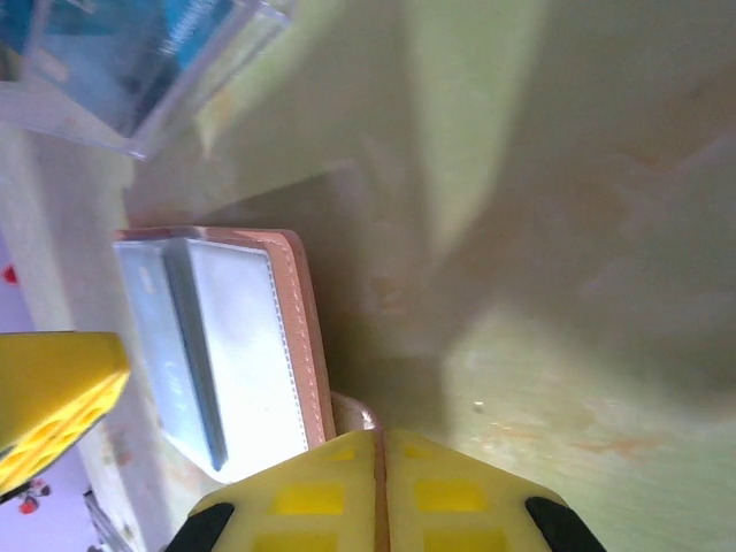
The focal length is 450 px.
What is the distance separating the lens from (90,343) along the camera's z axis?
145 mm

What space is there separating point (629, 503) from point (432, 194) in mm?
65

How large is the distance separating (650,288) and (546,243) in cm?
1.7

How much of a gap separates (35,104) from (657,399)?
0.597ft

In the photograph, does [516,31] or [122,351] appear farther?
[122,351]

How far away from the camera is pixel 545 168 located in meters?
0.07

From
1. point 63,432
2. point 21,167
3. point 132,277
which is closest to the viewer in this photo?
point 63,432

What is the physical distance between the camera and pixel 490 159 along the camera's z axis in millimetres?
77

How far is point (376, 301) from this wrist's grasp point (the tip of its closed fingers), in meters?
0.03

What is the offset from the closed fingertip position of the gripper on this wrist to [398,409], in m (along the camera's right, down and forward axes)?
(0.005, -0.003, 0.018)

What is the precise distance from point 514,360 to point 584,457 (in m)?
0.02

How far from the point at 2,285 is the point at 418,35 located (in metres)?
0.69

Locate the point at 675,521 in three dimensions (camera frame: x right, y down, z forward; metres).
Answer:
(0.049, 0.040, 0.072)

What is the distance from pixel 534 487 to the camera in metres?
0.07

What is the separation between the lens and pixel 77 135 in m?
0.16

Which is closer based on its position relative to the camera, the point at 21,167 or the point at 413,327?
the point at 413,327

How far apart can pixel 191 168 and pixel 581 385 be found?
0.14m

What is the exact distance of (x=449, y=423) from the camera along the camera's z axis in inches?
3.96

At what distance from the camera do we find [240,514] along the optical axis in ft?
0.20

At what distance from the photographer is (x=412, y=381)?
105 millimetres

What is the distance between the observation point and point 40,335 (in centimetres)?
13.7

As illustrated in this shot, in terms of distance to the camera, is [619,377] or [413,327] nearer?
[619,377]

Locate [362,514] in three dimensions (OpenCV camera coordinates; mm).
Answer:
(-1, 32, 60)

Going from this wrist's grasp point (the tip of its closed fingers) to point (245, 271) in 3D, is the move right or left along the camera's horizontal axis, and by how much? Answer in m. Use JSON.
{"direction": "left", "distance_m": 0.033}

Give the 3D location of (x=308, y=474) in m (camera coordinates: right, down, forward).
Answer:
(-0.010, 0.032, 0.072)

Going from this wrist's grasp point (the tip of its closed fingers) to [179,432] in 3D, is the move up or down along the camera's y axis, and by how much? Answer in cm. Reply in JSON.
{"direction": "down", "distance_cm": 2.4}

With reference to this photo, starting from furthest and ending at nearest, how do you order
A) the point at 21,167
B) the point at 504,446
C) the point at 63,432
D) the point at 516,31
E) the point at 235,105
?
1. the point at 21,167
2. the point at 63,432
3. the point at 235,105
4. the point at 504,446
5. the point at 516,31
